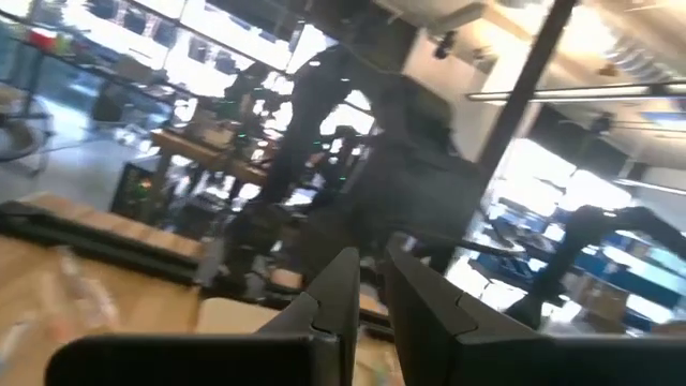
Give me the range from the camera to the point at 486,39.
410 centimeters.
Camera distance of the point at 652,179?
Its depth is about 490 centimeters.
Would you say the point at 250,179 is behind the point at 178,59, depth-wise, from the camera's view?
No
